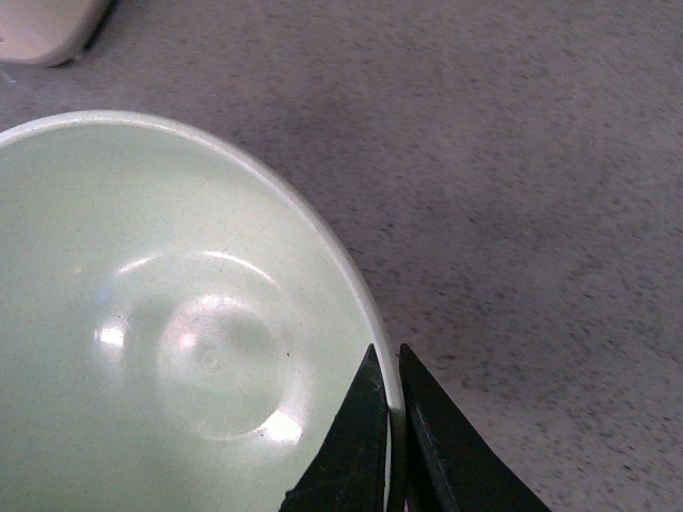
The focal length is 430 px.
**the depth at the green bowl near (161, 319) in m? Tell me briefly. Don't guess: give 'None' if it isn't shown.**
About 0.15 m from the camera.

